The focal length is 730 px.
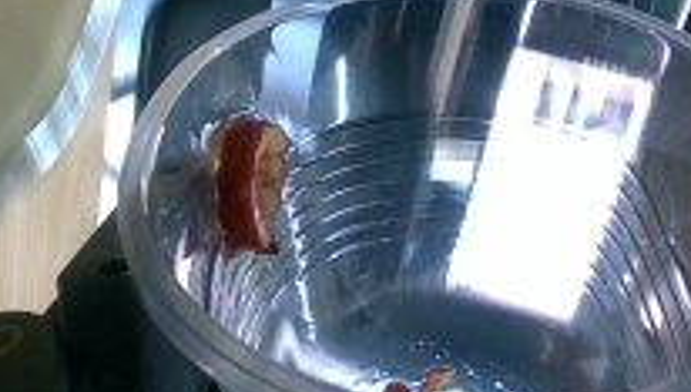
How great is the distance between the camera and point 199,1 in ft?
3.060

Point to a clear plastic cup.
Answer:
(477, 256)

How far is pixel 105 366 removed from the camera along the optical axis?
74 mm

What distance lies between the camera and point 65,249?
425 mm

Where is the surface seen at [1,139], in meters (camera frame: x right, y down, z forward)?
(-0.057, -0.010, 0.122)

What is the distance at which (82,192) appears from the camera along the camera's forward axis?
0.421 m

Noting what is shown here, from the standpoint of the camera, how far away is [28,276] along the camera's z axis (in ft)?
1.287

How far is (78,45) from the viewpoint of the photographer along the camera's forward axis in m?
0.132

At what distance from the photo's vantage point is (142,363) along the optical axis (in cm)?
7.3

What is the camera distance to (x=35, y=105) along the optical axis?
12.7cm
